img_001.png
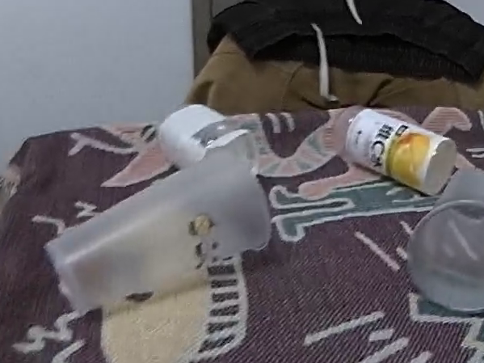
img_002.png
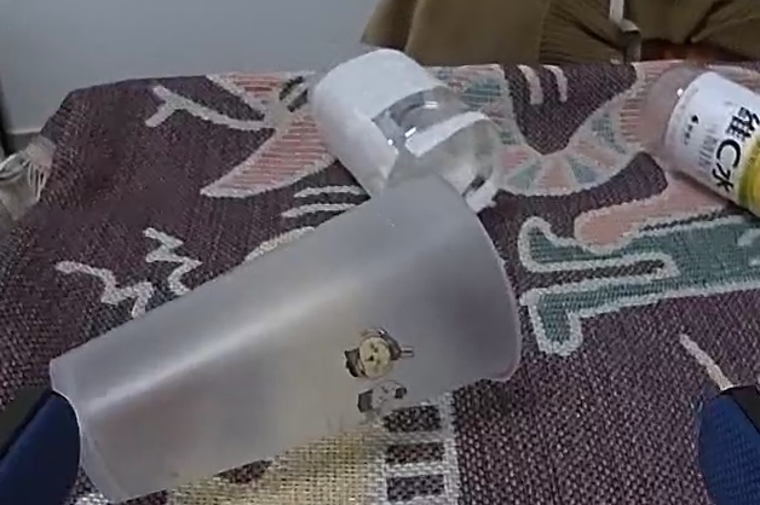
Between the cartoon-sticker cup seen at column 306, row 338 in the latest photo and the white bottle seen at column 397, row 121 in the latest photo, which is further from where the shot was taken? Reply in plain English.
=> In terms of distance to the camera, between the white bottle seen at column 397, row 121 in the latest photo and the cartoon-sticker cup seen at column 306, row 338 in the latest photo the larger belongs to the white bottle.
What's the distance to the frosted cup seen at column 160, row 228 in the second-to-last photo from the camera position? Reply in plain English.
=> The frosted cup seen at column 160, row 228 in the second-to-last photo has a depth from the camera of 34.0 cm.
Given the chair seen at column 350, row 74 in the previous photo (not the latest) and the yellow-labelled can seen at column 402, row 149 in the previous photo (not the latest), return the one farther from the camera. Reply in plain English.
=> Depth comparison of the chair seen at column 350, row 74 in the previous photo (not the latest) and the yellow-labelled can seen at column 402, row 149 in the previous photo (not the latest): the farther is the chair.
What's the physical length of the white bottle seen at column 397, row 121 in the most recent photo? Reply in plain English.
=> Tip to tip, the white bottle seen at column 397, row 121 in the most recent photo measures about 10.9 cm.
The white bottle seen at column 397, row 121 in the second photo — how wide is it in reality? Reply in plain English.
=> From the image, the width of the white bottle seen at column 397, row 121 in the second photo is estimated at 6.5 cm.
